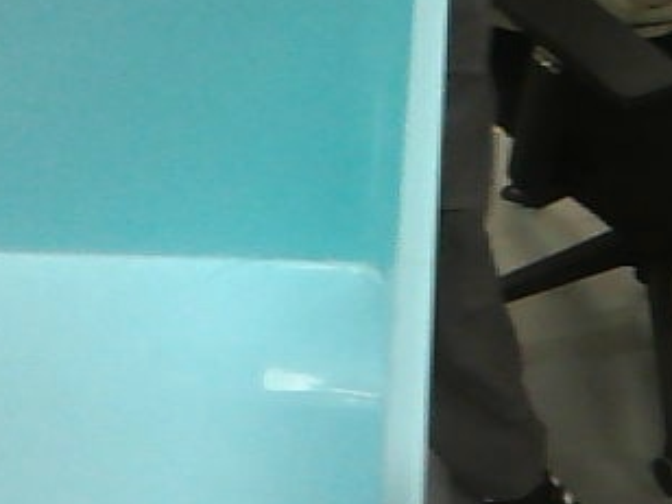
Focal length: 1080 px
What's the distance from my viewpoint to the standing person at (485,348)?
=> Around 1000mm.
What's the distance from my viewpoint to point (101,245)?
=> Around 251mm.
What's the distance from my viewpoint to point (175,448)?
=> Around 227mm.
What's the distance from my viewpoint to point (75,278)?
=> Around 250mm.
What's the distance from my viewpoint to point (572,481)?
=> Around 1362mm.
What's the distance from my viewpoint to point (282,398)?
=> Around 233mm.
